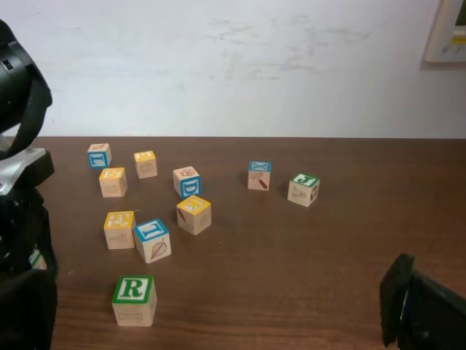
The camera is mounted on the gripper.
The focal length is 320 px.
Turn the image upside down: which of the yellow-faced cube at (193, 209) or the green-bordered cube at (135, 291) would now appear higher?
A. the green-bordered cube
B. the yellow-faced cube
A
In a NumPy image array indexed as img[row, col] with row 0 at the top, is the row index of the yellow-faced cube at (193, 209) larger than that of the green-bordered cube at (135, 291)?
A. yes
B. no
B
